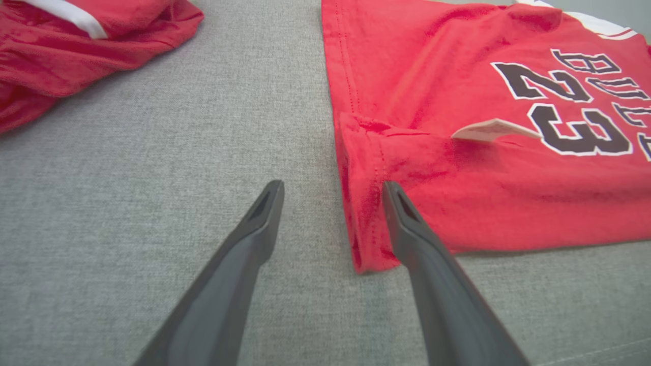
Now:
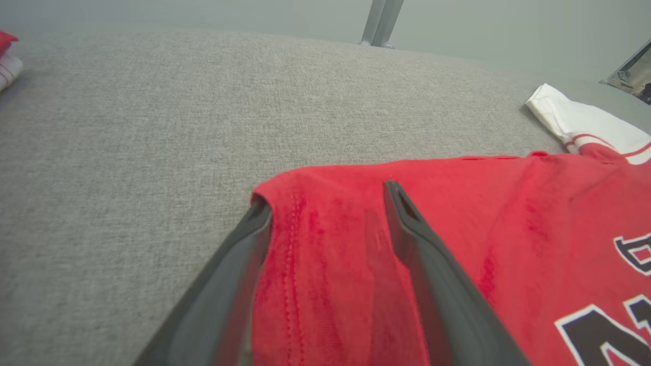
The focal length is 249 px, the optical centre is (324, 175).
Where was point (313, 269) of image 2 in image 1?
[352, 17]
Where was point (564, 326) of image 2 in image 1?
[495, 63]
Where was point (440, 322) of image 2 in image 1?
on the gripper
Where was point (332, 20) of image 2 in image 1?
out of view
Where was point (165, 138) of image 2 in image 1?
out of view
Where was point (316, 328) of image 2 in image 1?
[352, 31]
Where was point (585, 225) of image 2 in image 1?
[523, 32]
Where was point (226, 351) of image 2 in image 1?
on the gripper
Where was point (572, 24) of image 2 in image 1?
out of view
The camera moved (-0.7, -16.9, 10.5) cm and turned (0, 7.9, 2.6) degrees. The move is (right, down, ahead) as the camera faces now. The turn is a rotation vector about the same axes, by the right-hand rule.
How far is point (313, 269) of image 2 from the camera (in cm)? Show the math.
Same point in image 1: (352, 17)
Lens distortion: small
Corrected for the turn = (352, 17) rotated by (0, -7.9, -2.6) degrees = (310, 17)
Parallax in y = 17 - 269 = -252 px
Pixels from centre = 17 - 175 = -158 px
Depth = (focal length * move down - pixels from centre * move ahead) / parallax = (249 * (-16.9) - (-158) * 10.5) / (-252) = (-4208.1 - (-1659)) / (-252) = -2549.1 / (-252) = 10.1 cm
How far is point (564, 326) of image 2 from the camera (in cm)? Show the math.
Same point in image 1: (495, 63)
Lens distortion: too large to triangulate
Depth ~ 11.0 cm
